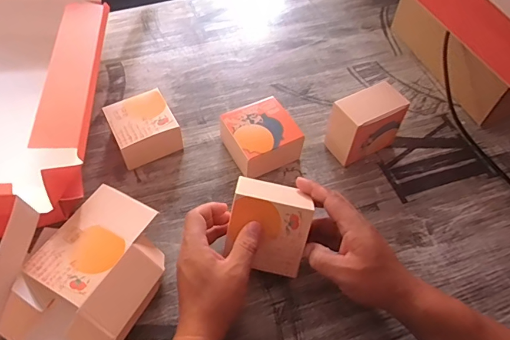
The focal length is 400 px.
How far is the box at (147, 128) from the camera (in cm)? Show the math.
Edge pixels: (132, 96), (158, 159)
Real size: about 9.8 cm
Size in the image = sqrt((158 - 132)^2 + (159 - 96)^2) = 68 px
Distance from the camera = focal length * real size / size in the image = 400 * 9.8 / 68 = 57.6 cm
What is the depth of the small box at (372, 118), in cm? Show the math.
Edge pixels: (324, 143), (409, 102)
Real size: about 13.1 cm
Size in the image = sqrt((409 - 324)^2 + (143 - 102)^2) = 94 px
Distance from the camera = focal length * real size / size in the image = 400 * 13.1 / 94 = 55.7 cm
